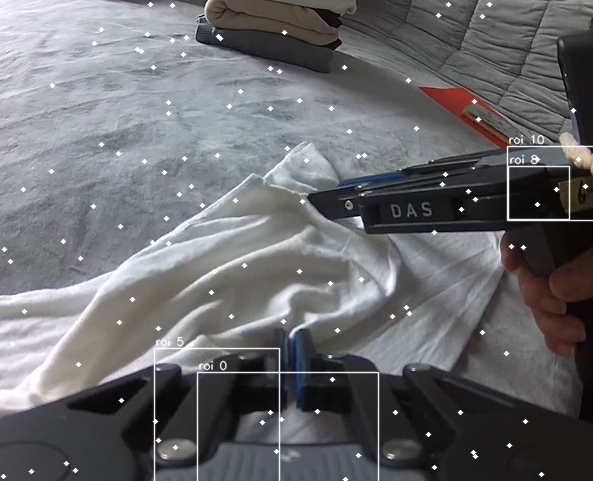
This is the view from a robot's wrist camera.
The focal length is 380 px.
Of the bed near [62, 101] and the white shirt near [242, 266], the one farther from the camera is the bed.
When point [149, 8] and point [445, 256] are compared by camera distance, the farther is point [149, 8].
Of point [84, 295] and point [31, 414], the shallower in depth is point [31, 414].
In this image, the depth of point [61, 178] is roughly 20 cm.
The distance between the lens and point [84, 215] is 18 cm.
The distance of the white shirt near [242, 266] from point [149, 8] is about 68 cm.
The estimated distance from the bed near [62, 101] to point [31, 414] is 30 cm.
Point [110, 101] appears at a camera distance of 29 cm.
